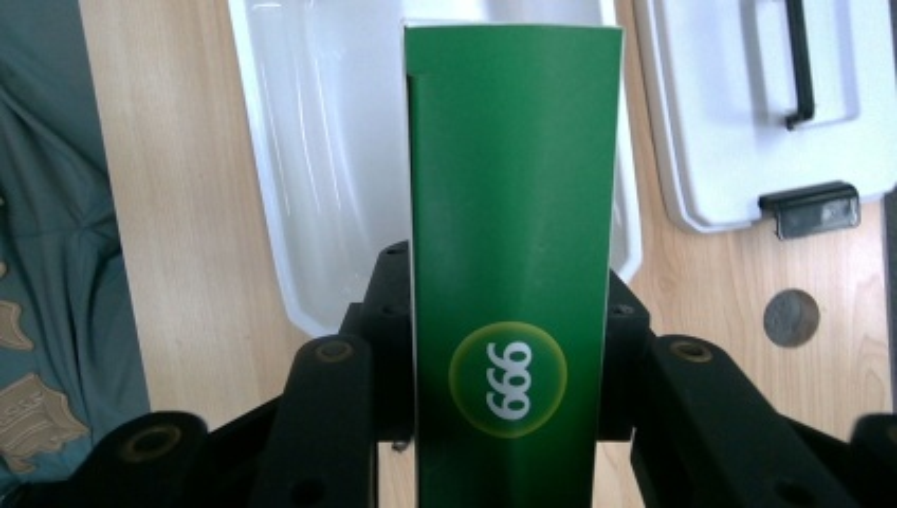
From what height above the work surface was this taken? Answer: about 0.349 m
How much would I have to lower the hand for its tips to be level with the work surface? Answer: about 0.238 m
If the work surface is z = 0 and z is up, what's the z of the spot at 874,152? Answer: about 0.028 m
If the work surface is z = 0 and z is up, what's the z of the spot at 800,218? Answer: about 0.038 m
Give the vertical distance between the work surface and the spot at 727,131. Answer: about 0.028 m
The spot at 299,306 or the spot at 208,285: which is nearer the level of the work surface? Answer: the spot at 208,285
